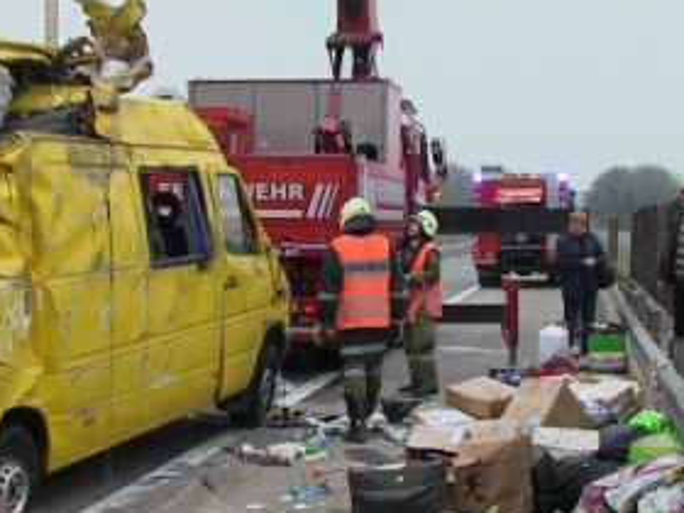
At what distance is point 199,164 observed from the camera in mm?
9475

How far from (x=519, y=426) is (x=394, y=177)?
8.59 metres

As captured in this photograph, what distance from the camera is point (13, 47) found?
780cm

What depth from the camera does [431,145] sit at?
22.0m

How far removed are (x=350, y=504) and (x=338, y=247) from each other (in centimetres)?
274

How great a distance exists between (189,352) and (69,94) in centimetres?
192

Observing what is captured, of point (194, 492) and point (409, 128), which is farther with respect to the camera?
point (409, 128)

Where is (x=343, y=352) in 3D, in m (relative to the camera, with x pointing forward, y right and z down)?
(10.07, 0.01, 0.74)

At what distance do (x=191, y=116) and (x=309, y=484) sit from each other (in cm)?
298

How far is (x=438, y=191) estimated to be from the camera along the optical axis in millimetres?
22546

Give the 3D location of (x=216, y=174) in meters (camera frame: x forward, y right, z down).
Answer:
(9.77, -0.93, -0.60)

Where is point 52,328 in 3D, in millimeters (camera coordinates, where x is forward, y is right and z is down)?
(7071, -1569, 388)

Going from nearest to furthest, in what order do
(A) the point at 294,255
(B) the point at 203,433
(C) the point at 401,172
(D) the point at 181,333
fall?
(D) the point at 181,333 < (B) the point at 203,433 < (A) the point at 294,255 < (C) the point at 401,172

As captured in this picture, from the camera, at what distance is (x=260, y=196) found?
539 inches

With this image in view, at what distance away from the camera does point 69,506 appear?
7.74m

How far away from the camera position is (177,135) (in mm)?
9275

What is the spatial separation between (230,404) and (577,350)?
5.03m

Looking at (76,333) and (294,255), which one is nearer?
(76,333)

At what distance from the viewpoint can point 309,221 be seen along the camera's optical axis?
1367 cm

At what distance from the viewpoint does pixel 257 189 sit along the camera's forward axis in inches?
540

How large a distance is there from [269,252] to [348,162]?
3239 mm

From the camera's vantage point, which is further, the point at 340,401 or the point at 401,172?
the point at 401,172

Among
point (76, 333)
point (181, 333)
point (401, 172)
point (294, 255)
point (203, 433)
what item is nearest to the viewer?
point (76, 333)
